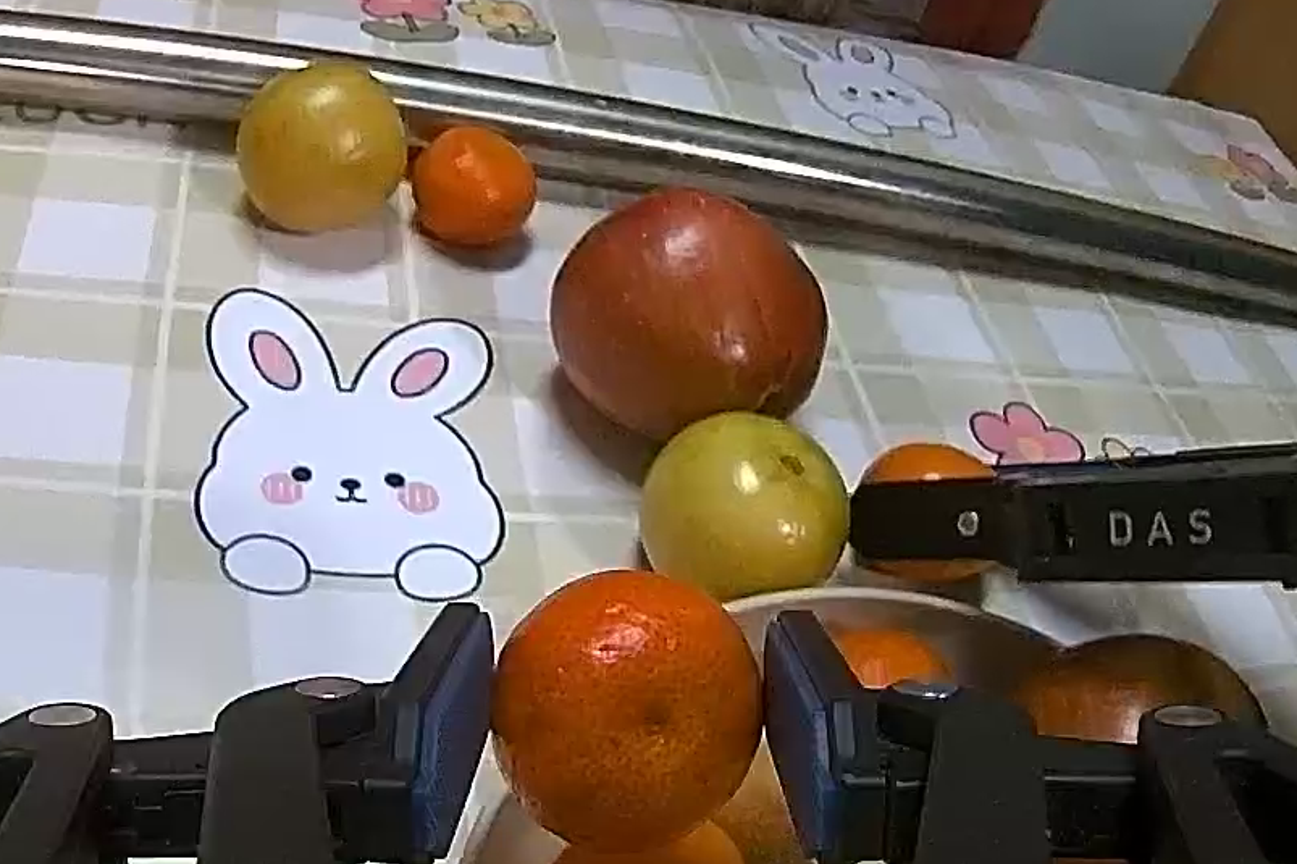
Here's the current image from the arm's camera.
1. quick one: in the image, would the tangerine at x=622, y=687 go down or up to get to the small orange at x=469, y=178?
up
2. If the robot picked up the tangerine and carried it to the small orange at x=469, y=178, would that object end up farther from the camera or closer to it than where it started?
farther
3. Does the small orange at x=469, y=178 exceed the width that fits between gripper fingers opened to 6.8cm?
no
